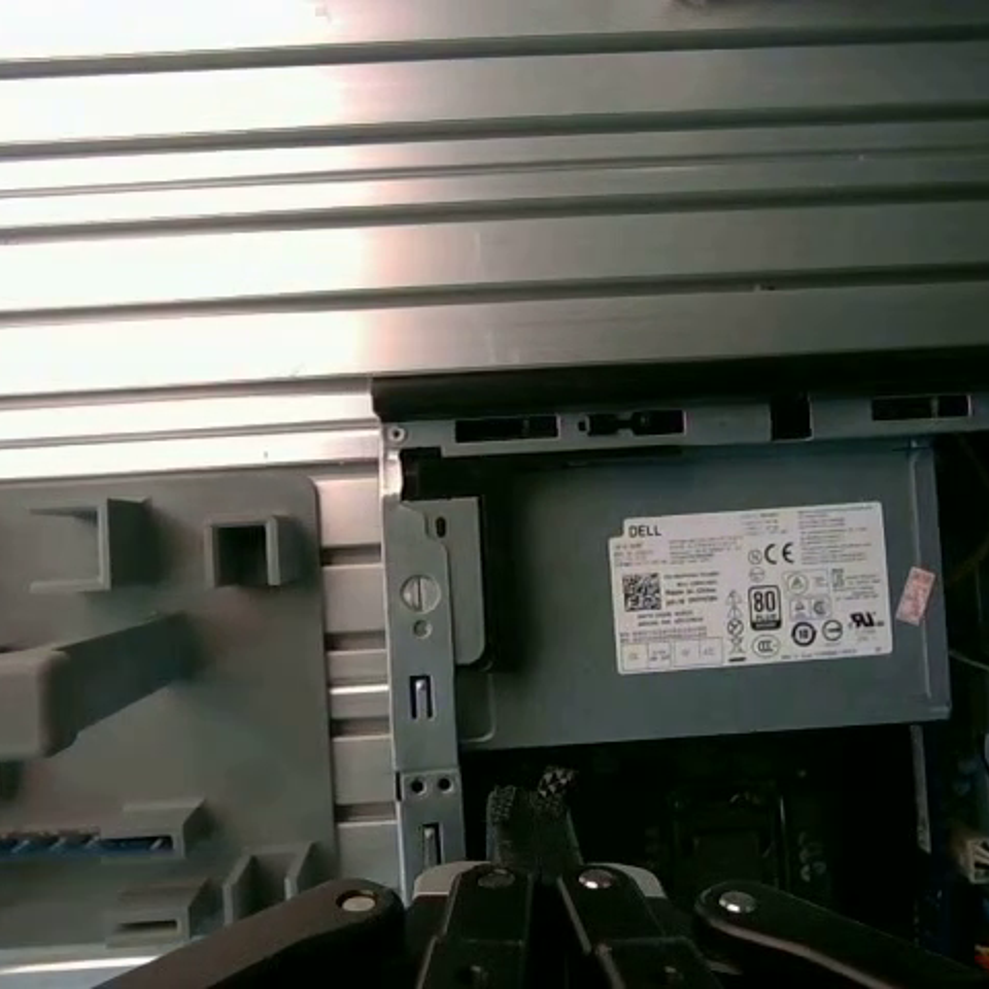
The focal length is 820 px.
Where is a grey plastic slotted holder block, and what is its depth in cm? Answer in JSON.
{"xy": [188, 773], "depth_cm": 37.0}
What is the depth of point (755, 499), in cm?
22.5
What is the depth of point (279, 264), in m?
0.385
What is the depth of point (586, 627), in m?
0.223
